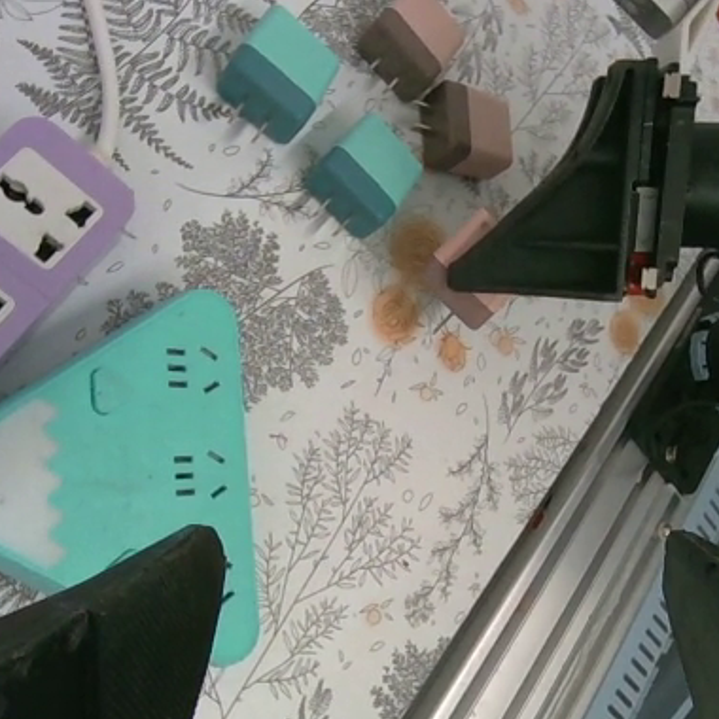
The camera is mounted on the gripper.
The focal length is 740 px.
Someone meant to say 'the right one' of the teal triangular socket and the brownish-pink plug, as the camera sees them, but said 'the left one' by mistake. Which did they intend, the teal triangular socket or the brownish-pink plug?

the brownish-pink plug

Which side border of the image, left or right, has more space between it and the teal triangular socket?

right

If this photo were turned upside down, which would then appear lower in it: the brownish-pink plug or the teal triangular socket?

the brownish-pink plug

